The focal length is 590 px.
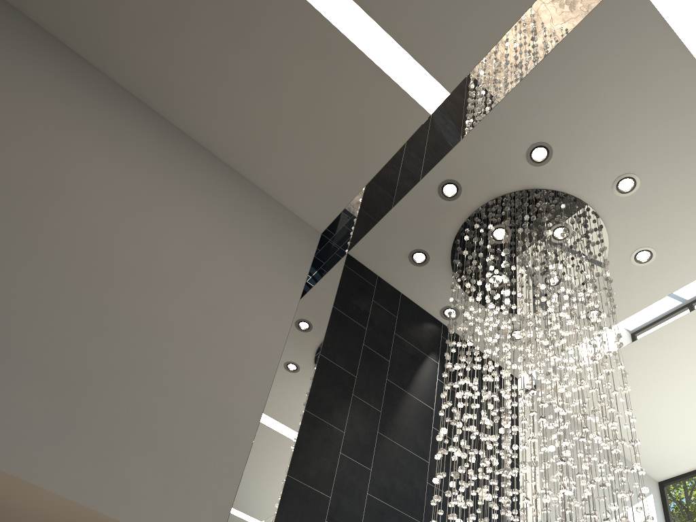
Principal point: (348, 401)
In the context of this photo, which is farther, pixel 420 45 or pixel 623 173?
pixel 623 173

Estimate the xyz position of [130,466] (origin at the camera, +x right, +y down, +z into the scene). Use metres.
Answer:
(-1.22, 0.36, 3.28)

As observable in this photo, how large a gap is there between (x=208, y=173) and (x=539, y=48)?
2.57 m

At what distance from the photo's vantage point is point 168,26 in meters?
4.12

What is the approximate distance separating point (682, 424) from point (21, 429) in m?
6.33

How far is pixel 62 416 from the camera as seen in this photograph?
10.4 feet

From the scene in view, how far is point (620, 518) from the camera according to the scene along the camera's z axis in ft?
11.4

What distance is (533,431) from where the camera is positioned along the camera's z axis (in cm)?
320

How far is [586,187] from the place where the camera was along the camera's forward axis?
14.8 ft

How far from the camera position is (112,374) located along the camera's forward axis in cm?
345

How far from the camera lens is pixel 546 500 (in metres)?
3.03

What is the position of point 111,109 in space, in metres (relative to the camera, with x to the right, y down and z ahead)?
(-1.75, -2.17, 4.35)

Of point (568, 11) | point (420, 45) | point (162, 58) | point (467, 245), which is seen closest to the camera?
point (568, 11)

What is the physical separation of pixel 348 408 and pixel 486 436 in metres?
1.45

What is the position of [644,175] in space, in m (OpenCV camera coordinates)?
(2.21, -1.69, 4.37)

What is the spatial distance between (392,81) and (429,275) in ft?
5.69

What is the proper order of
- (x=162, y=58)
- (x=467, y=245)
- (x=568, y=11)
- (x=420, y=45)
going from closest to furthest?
(x=568, y=11), (x=420, y=45), (x=162, y=58), (x=467, y=245)

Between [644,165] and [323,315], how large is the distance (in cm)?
265

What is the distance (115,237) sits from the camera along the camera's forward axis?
388 cm

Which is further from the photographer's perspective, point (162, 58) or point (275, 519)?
point (162, 58)

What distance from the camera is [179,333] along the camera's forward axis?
3.87 metres

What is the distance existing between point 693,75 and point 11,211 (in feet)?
14.4

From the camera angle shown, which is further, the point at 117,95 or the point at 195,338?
the point at 117,95
